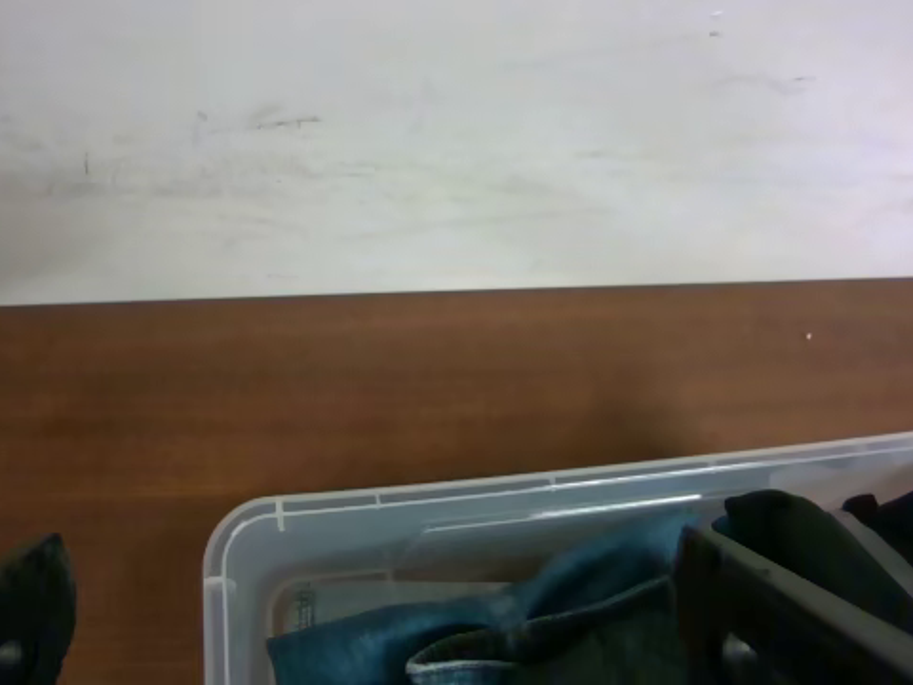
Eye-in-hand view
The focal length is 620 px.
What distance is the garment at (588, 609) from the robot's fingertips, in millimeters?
~228 mm
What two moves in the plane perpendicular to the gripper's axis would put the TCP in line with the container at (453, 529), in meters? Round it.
0.04 m to the right, 0.14 m down
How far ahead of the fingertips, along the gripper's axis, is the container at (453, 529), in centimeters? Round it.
~16 cm
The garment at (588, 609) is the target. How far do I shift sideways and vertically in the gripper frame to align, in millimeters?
99 mm to the right, 161 mm down
